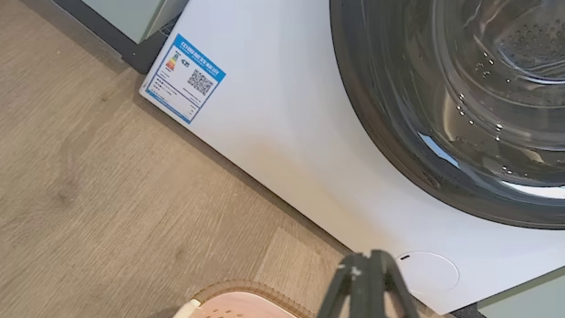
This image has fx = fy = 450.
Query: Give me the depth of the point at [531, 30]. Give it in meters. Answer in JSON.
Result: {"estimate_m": 0.437}
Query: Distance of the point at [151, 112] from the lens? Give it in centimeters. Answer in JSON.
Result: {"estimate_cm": 68.3}
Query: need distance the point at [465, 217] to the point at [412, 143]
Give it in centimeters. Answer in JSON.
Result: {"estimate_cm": 16.1}
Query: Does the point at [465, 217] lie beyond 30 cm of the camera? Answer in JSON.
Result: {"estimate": true}
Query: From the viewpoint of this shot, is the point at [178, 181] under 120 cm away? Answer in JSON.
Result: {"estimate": true}
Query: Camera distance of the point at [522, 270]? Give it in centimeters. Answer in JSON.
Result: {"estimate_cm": 61.3}
